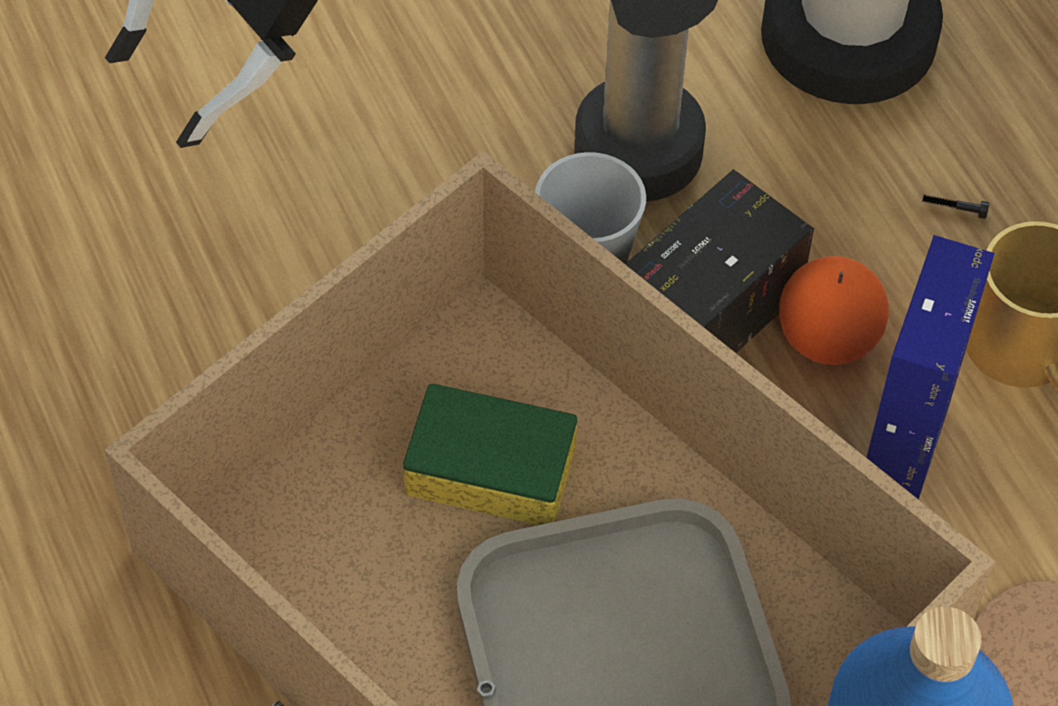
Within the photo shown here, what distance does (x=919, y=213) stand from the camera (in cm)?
160.7

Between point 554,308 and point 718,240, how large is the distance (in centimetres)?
11.2

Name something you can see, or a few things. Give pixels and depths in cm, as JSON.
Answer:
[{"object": "box", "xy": [927, 360], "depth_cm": 134.3}, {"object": "nut", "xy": [483, 685], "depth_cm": 139.4}]

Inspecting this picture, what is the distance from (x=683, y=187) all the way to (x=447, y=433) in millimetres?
264

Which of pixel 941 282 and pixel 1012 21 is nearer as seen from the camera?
pixel 941 282

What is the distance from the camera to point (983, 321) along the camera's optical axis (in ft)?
4.945

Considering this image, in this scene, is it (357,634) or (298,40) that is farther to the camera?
(298,40)

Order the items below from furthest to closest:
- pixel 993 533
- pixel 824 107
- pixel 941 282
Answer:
pixel 824 107
pixel 993 533
pixel 941 282

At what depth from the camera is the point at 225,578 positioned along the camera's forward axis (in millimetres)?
1345

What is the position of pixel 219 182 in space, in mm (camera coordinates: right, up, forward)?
(-206, 114, 1615)

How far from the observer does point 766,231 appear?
1509 mm

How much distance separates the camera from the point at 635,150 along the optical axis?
1589 mm

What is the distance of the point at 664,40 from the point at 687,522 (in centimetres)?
29.7

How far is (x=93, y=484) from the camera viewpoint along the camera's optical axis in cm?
149.0

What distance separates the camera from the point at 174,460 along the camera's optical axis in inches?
55.69

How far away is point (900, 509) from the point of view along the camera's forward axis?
4.445ft

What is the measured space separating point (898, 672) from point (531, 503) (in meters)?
0.378

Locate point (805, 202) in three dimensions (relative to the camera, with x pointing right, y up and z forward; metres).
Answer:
(0.184, 0.100, 1.611)
